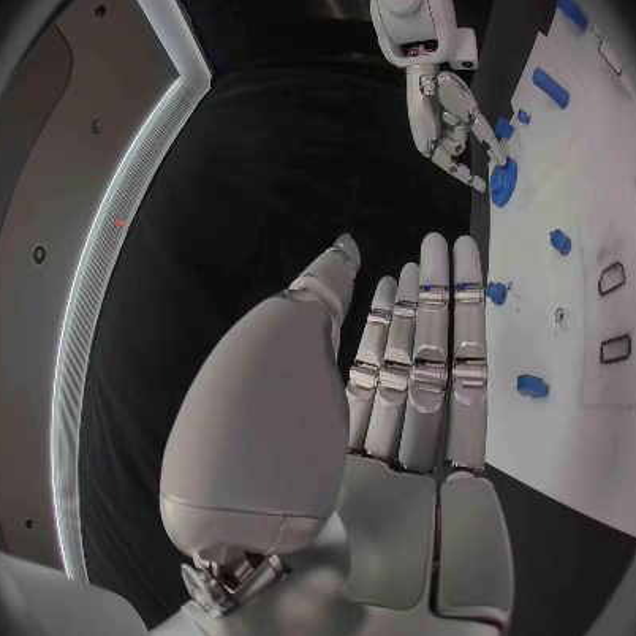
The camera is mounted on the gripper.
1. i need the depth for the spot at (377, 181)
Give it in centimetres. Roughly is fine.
62 centimetres
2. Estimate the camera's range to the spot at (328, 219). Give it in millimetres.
628 millimetres
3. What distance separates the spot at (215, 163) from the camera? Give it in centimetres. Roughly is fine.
81 centimetres
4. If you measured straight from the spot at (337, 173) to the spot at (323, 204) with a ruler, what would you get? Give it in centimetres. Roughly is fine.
11 centimetres
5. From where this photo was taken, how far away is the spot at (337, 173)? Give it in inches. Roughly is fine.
26 inches
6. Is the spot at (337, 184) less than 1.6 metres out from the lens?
yes
